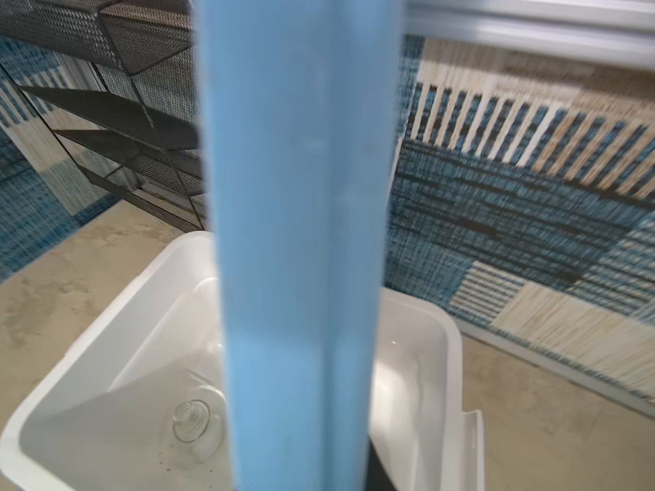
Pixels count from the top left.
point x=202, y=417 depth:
14 in.
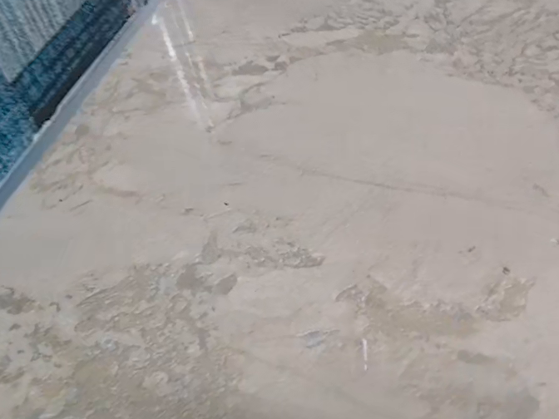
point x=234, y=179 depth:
10 in.
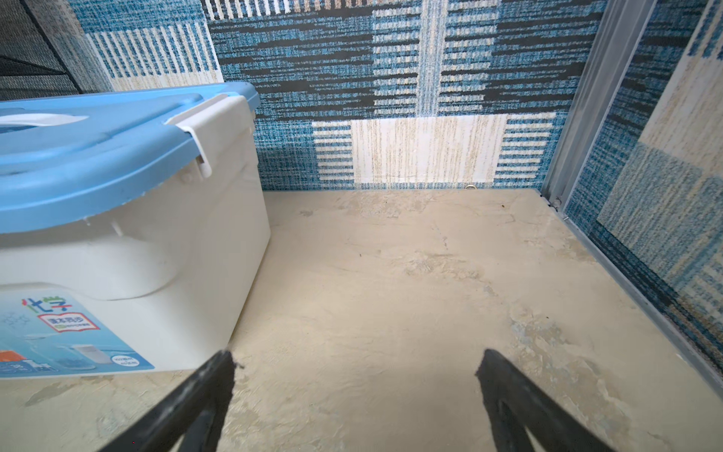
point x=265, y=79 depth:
16 in.
